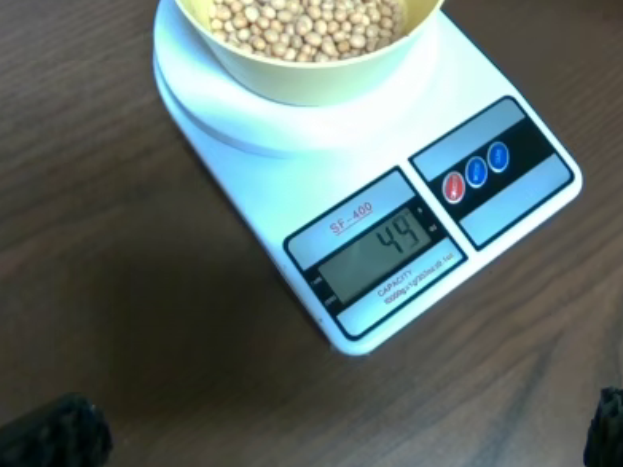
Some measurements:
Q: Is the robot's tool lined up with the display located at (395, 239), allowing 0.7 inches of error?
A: No.
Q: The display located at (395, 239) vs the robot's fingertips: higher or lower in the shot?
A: The display located at (395, 239) is higher in the shot.
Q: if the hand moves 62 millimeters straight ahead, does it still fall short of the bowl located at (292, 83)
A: Yes.
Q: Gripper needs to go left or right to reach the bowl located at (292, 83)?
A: Should be left.
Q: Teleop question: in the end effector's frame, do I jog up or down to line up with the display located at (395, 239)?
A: It's down in the gripper's frame.
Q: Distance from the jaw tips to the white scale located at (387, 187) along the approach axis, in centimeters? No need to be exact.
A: 16 centimeters or so.
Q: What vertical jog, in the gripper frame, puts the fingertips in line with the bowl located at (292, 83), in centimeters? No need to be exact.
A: You'd move 4 centimeters up.
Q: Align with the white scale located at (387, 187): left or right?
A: For the white scale located at (387, 187), it's right.
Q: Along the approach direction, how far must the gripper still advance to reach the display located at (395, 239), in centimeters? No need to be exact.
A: That'd be 14 centimeters.
